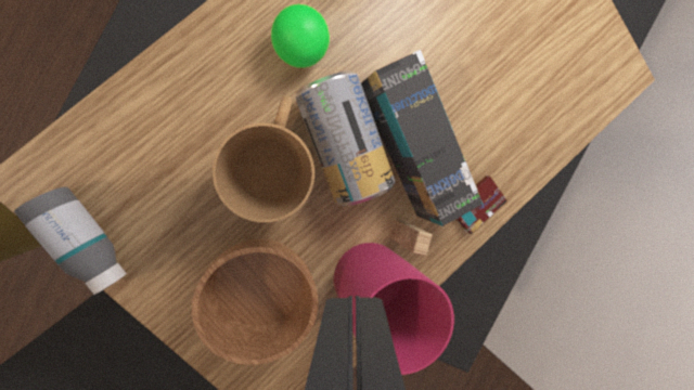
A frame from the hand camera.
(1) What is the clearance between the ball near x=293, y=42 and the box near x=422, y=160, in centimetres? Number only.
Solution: 4.6
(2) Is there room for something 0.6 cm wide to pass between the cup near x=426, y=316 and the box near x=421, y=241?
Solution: Yes
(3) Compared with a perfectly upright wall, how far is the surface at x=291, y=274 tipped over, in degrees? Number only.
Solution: 90
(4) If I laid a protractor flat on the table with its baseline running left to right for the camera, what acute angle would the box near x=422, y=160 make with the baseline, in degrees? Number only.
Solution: 64
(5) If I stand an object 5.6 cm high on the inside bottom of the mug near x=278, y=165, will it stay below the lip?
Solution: Yes
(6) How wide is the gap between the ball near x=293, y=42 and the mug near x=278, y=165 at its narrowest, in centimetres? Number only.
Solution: 3.7
